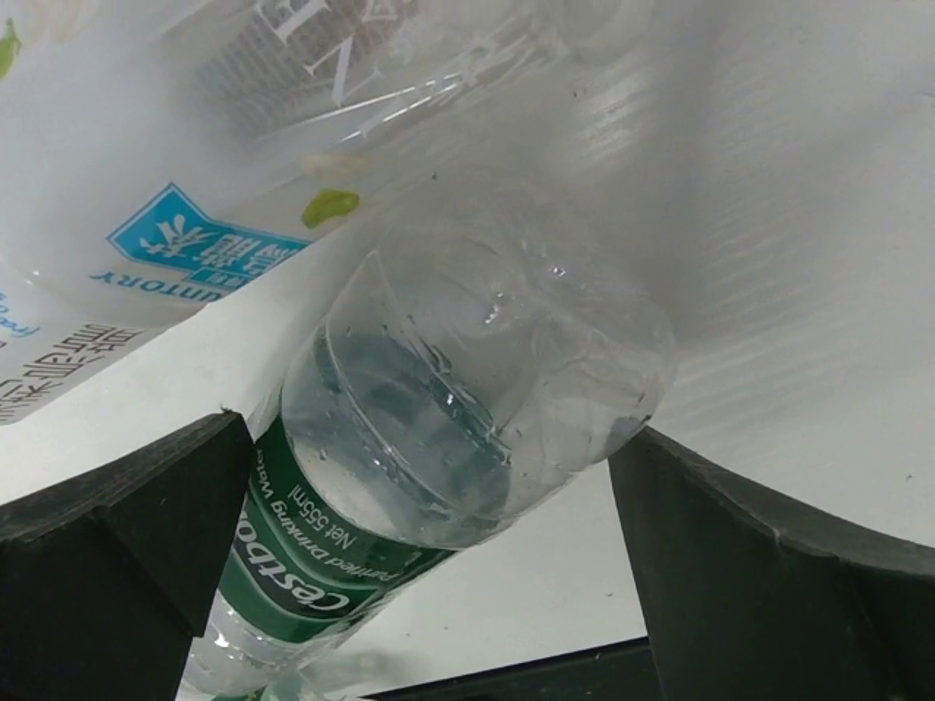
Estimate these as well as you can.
The horizontal direction the bottle at pixel (482, 371) must move in the image to reach the green label at pixel (311, 570) is left.
Vertical direction of the green label at pixel (311, 570) from the bottle at pixel (482, 371) in the frame: down
